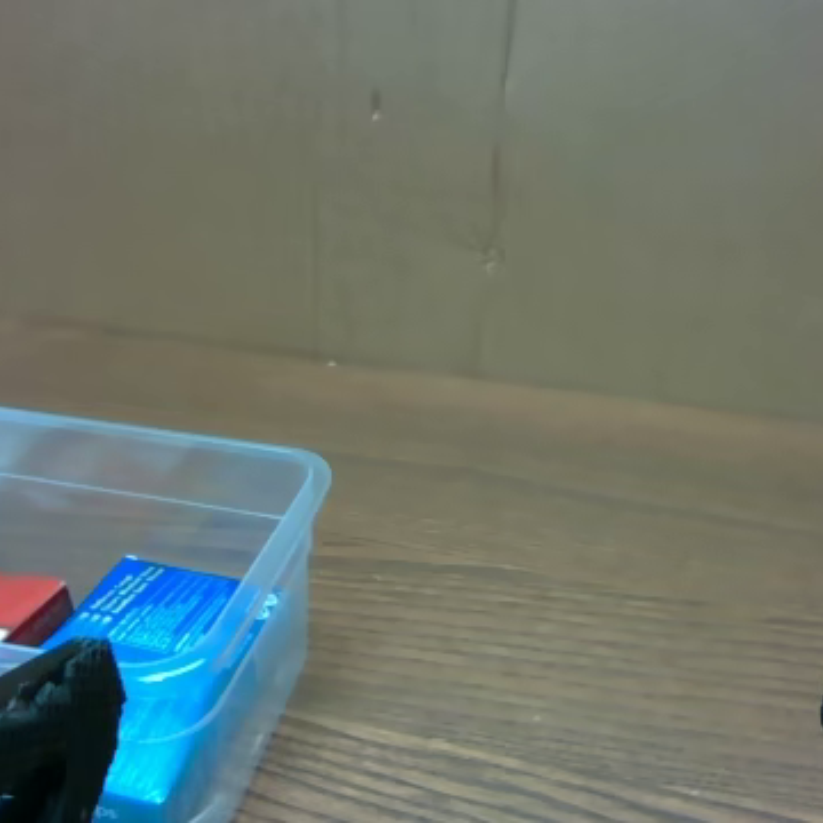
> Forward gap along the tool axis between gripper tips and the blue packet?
17.5 cm
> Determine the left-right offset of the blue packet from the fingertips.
13.2 cm left
